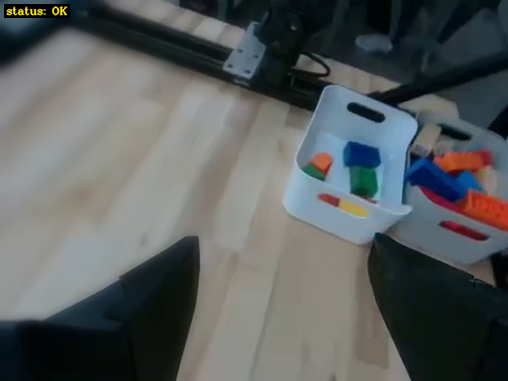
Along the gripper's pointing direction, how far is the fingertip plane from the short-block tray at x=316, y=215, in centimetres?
28.1
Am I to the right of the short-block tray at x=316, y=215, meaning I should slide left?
No.
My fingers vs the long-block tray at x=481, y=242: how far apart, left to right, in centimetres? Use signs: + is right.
26.2
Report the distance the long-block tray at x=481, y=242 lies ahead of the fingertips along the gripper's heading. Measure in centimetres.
26.4
